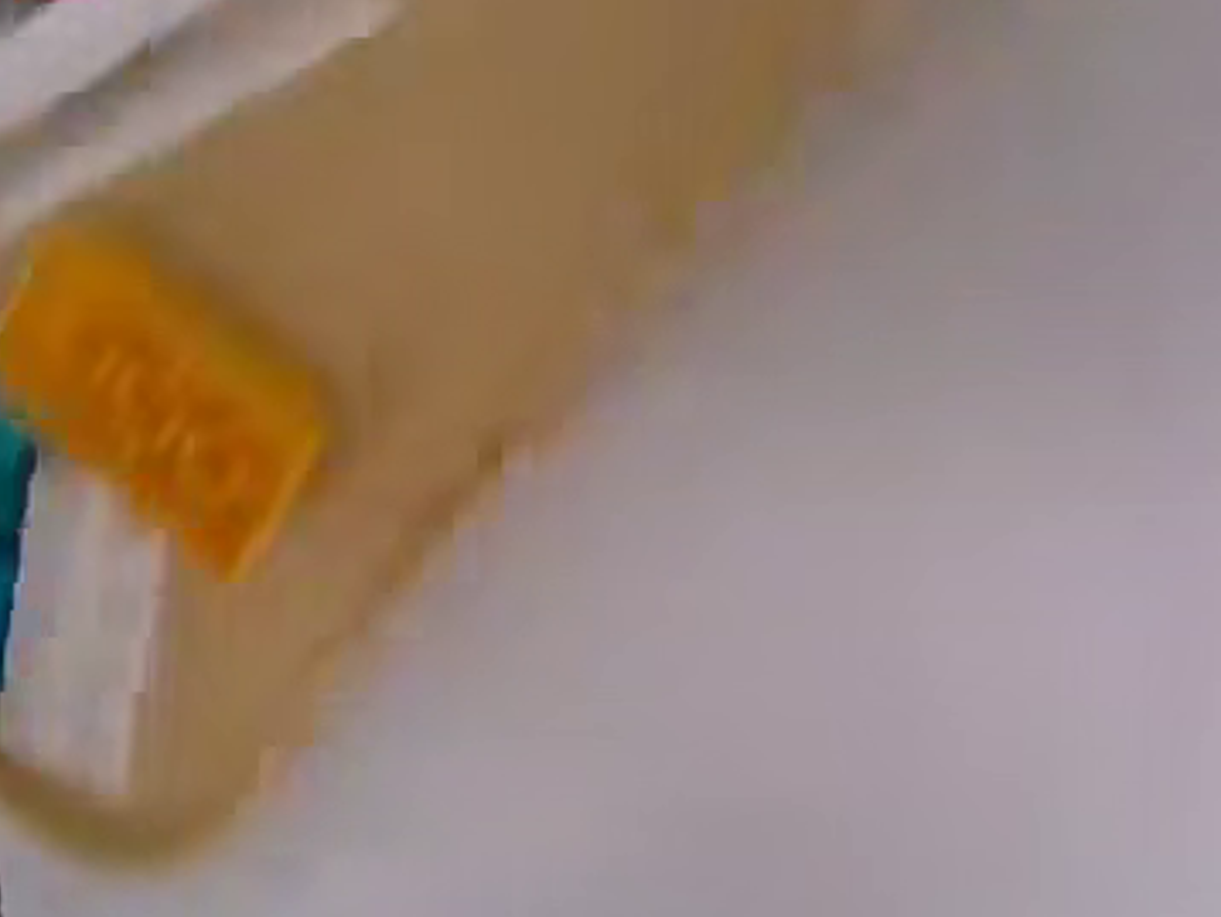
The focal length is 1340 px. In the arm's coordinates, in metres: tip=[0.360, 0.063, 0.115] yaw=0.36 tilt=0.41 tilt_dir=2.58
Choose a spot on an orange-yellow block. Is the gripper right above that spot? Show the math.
Orange-yellow block: at (158, 393)
Where the gripper would land: (832, 468)
Offset right in the image ≈ -0.123 m
Offset up in the image ≈ 0.011 m
Image right, in the arm's axes = (cos(yaw), sin(yaw)) = (cos(0.36), sin(0.36)) = (0.936, 0.352)
Image up, in the arm's axes = (-sin(yaw), cos(yaw)) = (-0.352, 0.936)
Move = offset right · image right + offset up · image up = -0.123 · (0.936, 0.352) + 0.011 · (-0.352, 0.936) = (-0.119, -0.033) m
New position = tip + move = (0.360, 0.063) + (-0.119, -0.033) = (0.241, 0.030) m
Length of the move = √((-0.119)² + (-0.033)²) = 0.123 m
Lined up (within 0.02 m)? 0.123 ≥ 0.02, so no
